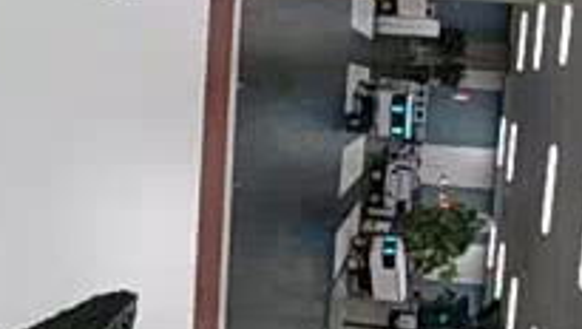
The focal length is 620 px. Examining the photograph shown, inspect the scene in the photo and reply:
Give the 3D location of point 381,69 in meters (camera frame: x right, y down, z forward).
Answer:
(1.490, -1.549, 9.852)

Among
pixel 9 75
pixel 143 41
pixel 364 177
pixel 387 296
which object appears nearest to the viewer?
pixel 9 75

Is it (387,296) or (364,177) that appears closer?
(387,296)

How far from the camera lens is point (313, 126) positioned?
5.19 m

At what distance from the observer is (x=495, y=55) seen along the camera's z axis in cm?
1122.3

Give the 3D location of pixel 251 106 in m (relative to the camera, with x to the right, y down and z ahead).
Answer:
(-0.209, -0.329, 3.507)

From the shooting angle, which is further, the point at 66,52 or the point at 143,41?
the point at 143,41

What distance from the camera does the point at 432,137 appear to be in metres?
11.73

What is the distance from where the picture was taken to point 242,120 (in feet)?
11.12

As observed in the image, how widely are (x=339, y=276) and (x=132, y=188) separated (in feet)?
22.24

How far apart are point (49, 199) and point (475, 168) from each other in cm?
1185.7

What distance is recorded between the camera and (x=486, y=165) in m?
11.55

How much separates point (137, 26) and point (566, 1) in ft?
8.07

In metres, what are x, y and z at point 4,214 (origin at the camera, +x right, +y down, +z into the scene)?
(-0.138, 0.024, 0.323)

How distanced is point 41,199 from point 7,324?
0.212ft

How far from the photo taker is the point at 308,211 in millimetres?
5241

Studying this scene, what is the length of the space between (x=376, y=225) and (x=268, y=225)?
5261mm

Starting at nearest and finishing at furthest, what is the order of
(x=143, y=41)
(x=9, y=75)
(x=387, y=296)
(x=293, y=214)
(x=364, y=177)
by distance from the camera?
(x=9, y=75), (x=143, y=41), (x=293, y=214), (x=387, y=296), (x=364, y=177)

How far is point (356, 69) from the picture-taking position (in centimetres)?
718.0

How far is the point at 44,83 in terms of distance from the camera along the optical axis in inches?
13.41

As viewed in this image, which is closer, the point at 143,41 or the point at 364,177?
the point at 143,41

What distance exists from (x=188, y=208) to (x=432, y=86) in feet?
37.89

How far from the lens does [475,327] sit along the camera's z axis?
6.41m
